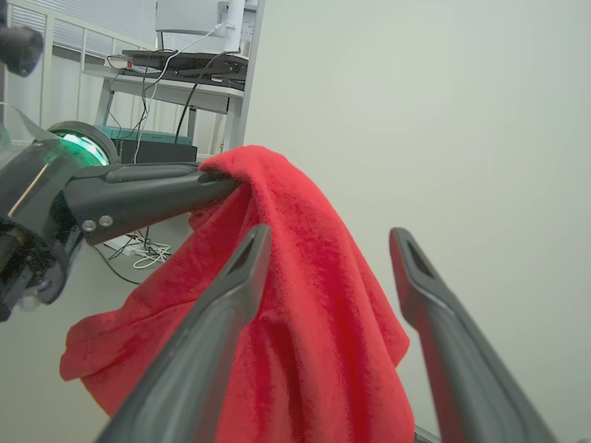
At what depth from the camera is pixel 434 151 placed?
58.4cm

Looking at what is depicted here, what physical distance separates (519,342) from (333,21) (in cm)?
79.3

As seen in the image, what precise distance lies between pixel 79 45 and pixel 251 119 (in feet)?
6.935

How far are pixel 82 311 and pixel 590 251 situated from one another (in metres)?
1.331

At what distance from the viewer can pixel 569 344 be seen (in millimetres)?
484

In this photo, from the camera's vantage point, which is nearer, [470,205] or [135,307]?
[135,307]

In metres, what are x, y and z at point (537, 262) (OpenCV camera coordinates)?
(0.444, 0.076, 0.500)

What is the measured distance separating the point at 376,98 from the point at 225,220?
606 mm

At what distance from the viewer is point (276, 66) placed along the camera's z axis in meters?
0.781

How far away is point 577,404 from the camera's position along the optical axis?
484 mm

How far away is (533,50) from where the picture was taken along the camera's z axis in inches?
18.28

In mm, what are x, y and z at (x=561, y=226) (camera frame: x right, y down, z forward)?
(469, 9, 472)

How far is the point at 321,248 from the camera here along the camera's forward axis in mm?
127

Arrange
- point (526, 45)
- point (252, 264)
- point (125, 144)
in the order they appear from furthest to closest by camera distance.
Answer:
point (125, 144) → point (526, 45) → point (252, 264)

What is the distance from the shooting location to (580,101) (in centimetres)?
43.5

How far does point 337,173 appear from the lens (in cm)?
71.6

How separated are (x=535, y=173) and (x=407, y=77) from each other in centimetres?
31.2

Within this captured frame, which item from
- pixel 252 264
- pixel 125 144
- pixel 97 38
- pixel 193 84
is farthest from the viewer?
pixel 97 38

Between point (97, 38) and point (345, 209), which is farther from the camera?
point (97, 38)

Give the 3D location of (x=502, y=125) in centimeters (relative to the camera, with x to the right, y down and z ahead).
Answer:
(38.0, -17.8, 50.8)

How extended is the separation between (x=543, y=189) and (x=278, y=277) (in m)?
0.581

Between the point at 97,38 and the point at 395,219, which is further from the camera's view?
the point at 97,38

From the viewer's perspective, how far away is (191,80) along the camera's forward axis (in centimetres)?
107.7
